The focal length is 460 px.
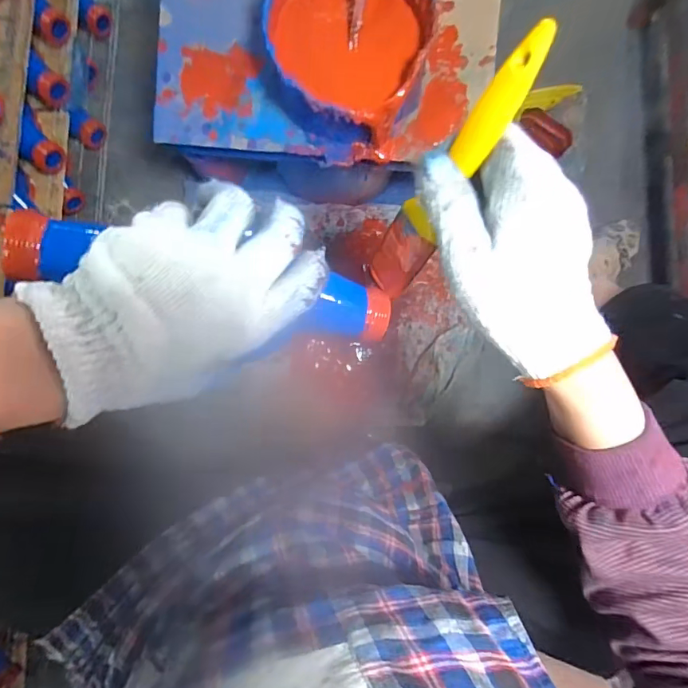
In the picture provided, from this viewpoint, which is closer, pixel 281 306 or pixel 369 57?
pixel 281 306

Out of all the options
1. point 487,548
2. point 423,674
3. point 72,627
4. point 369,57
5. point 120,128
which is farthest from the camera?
point 120,128

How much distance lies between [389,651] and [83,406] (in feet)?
0.585

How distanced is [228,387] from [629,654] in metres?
0.564

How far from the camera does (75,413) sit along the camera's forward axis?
0.213m

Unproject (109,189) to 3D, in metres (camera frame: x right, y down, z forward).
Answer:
(-0.387, -0.256, 0.763)

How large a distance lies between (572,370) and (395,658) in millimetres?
158

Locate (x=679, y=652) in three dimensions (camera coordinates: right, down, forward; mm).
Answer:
(182, 168, 249)

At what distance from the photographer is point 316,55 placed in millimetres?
498

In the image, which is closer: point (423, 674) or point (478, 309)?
point (423, 674)

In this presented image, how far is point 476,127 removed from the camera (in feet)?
0.763

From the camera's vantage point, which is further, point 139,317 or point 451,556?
point 451,556

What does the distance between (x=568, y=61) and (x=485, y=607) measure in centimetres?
98.5

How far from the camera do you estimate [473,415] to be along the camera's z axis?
2.297 feet

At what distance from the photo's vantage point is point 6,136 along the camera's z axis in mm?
567

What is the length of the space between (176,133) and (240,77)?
96mm

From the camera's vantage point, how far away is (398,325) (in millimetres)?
720

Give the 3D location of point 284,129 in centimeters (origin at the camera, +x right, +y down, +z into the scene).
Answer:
(-6.9, -24.6, 53.1)

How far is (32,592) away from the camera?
1.880ft

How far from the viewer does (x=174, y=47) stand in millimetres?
518

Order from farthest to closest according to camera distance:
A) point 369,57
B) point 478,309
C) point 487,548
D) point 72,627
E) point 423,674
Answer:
1. point 487,548
2. point 369,57
3. point 72,627
4. point 478,309
5. point 423,674

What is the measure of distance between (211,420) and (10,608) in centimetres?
32.2

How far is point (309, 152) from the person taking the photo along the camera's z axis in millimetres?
528
